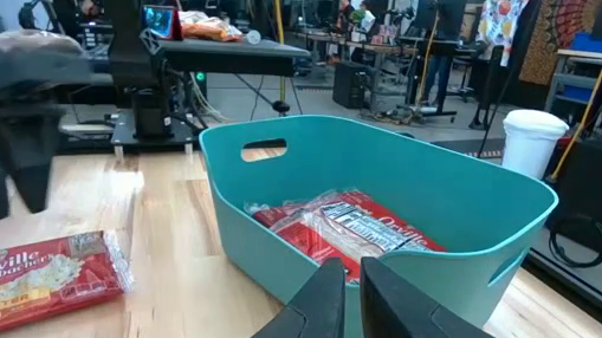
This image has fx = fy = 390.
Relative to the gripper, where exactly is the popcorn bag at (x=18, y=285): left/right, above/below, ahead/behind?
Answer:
left by 0.253 metres, then down by 0.112 metres, then forward by 0.167 metres
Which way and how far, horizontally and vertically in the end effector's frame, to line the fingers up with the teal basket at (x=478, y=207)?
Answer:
right by 0.129 metres, then down by 0.065 metres
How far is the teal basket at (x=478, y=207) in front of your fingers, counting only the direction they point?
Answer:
about 0.222 metres
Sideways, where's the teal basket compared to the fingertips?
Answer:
right by 0.129 metres
